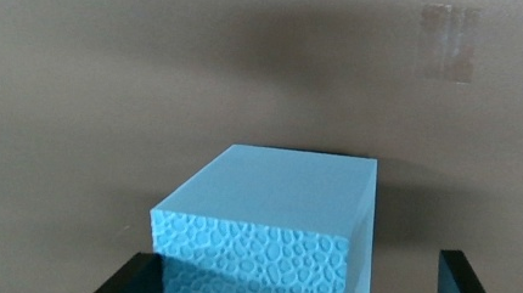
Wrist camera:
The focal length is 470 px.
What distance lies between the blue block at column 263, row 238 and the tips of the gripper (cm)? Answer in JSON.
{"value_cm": 3.4}
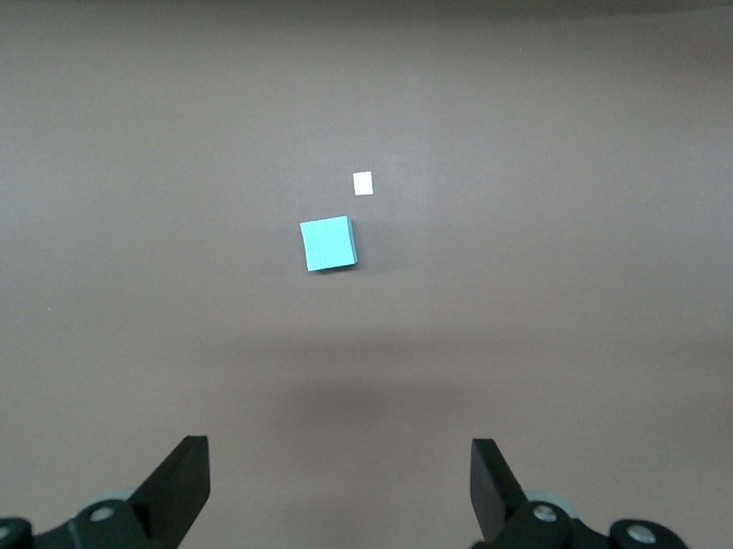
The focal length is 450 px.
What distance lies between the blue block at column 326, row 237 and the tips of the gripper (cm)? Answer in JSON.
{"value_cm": 40.7}
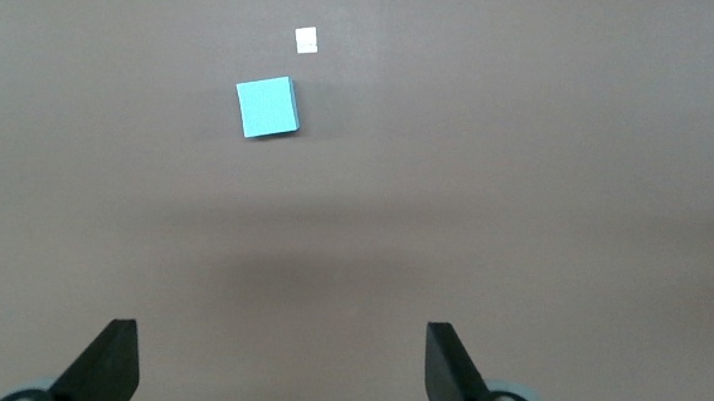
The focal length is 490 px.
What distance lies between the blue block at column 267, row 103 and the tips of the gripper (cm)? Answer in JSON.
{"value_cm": 40.0}
